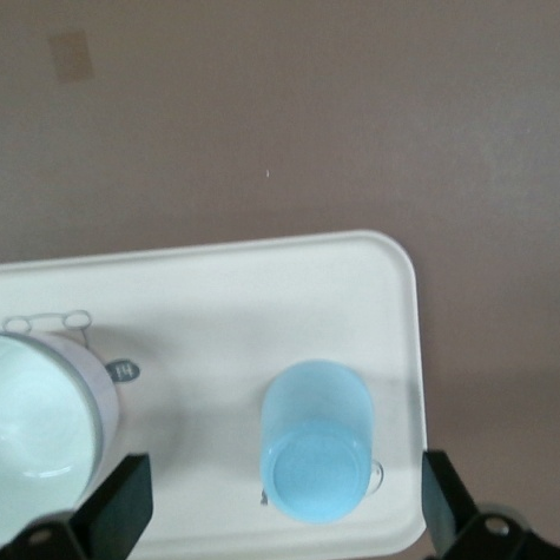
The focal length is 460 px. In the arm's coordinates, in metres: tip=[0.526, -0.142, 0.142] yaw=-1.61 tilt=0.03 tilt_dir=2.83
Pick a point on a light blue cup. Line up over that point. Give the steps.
Light blue cup: at (318, 440)
Going straight down, the gripper lands at: (303, 356)
Gap right in the picture ~ 0.010 m
Gap up in the picture ~ -0.020 m
Picture right, in the arm's axes = (cos(yaw), sin(yaw)) = (cos(-1.61), sin(-1.61)) = (-0.039, -0.999)
Picture up, in the arm's axes = (-sin(yaw), cos(yaw)) = (0.999, -0.039)
Move = gap right * picture right + gap up * picture up = 0.010 * (-0.039, -0.999) + (-0.020) * (0.999, -0.039) = (-0.020, -0.009) m
New position = tip + move = (0.526, -0.142) + (-0.020, -0.009) = (0.506, -0.151) m
Length of the move = sqrt((-0.020)**2 + (-0.009)**2) = 0.022 m
Lined up before moving (within 0.02 m)? 0.022 >= 0.02, so no
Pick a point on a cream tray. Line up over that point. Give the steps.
Cream tray: at (231, 294)
Going straight down, the gripper lands at: (303, 356)
Gap right in the picture ~ -0.047 m
Gap up in the picture ~ 0.043 m
Picture right, in the arm's axes = (cos(yaw), sin(yaw)) = (cos(-1.61), sin(-1.61)) = (-0.039, -0.999)
Picture up, in the arm's axes = (-sin(yaw), cos(yaw)) = (0.999, -0.039)
Move = gap right * picture right + gap up * picture up = -0.047 * (-0.039, -0.999) + 0.043 * (0.999, -0.039) = (0.045, 0.045) m
New position = tip + move = (0.526, -0.142) + (0.045, 0.045) = (0.571, -0.097) m
Length of the move = sqrt(0.045**2 + 0.045**2) = 0.064 m
Lined up before moving (within 0.02 m)? 0.064 >= 0.02, so no
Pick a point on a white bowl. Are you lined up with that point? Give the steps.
White bowl: at (13, 435)
Going straight down, the gripper lands at: (303, 356)
Gap right in the picture ~ -0.189 m
Gap up in the picture ~ -0.044 m
Picture right, in the arm's axes = (cos(yaw), sin(yaw)) = (cos(-1.61), sin(-1.61)) = (-0.039, -0.999)
Picture up, in the arm's axes = (-sin(yaw), cos(yaw)) = (0.999, -0.039)
Move = gap right * picture right + gap up * picture up = -0.189 * (-0.039, -0.999) + (-0.044) * (0.999, -0.039) = (-0.037, 0.191) m
New position = tip + move = (0.526, -0.142) + (-0.037, 0.191) = (0.489, 0.049) m
Length of the move = sqrt((-0.037)**2 + 0.191**2) = 0.195 m
Lined up (within 0.02 m)? 0.195 >= 0.02, so no
